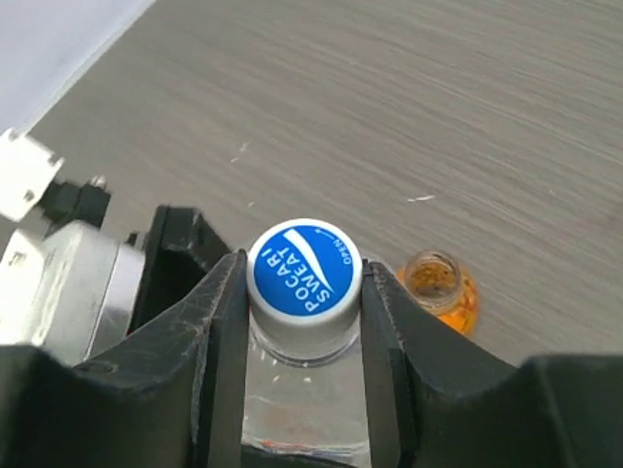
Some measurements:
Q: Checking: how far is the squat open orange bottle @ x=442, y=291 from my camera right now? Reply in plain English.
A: Somewhere near 352 mm.
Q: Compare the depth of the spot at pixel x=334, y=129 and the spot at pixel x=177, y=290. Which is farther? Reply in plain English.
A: The spot at pixel x=334, y=129 is the farther one.
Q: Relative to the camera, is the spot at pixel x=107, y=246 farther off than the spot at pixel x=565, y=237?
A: No
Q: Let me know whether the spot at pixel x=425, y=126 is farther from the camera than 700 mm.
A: No
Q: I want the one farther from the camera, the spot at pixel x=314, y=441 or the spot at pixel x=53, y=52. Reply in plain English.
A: The spot at pixel x=53, y=52 is deeper.
